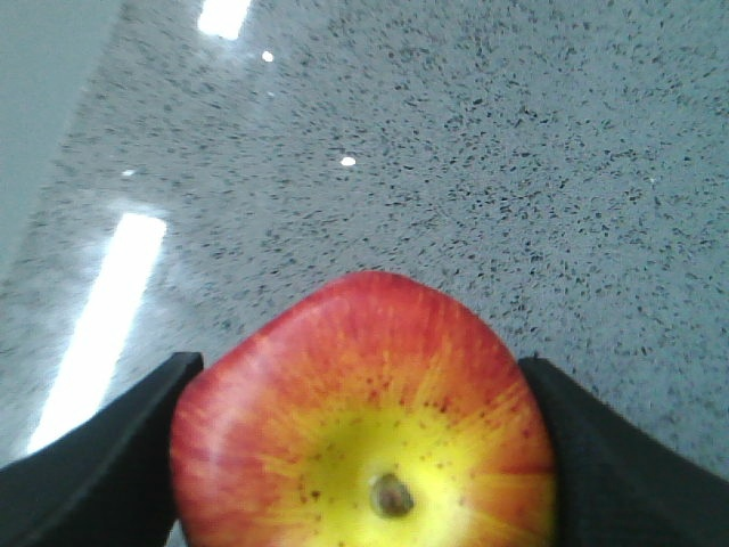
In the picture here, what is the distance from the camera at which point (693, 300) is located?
0.24 m

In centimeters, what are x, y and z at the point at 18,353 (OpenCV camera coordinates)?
(-13.9, 4.1, 22.9)

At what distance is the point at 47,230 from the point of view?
0.806 feet

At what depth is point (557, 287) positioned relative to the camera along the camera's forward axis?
0.792ft

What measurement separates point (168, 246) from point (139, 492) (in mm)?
173

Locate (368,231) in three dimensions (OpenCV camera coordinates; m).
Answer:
(0.002, -0.010, 0.248)

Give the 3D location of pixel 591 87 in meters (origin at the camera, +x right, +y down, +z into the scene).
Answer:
(0.110, -0.080, 0.274)

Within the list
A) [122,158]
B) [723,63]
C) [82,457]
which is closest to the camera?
[82,457]

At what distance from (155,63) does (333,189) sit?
0.357 ft

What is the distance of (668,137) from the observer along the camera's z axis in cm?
26.6

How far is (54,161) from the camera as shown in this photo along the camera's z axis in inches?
10.09

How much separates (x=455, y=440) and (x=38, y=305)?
210mm

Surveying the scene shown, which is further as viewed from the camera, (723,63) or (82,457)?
(723,63)

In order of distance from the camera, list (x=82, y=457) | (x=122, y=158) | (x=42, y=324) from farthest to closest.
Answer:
1. (x=122, y=158)
2. (x=42, y=324)
3. (x=82, y=457)

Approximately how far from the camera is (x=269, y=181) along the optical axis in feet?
0.84

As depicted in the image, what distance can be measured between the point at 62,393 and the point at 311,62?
0.18 meters

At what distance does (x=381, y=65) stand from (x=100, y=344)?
179mm

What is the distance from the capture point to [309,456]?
0.09 meters

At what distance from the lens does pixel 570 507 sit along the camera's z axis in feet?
0.28

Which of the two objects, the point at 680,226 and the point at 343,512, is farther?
the point at 680,226

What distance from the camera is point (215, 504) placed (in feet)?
0.27

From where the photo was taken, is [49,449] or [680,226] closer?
[49,449]

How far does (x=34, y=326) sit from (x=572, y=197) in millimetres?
236
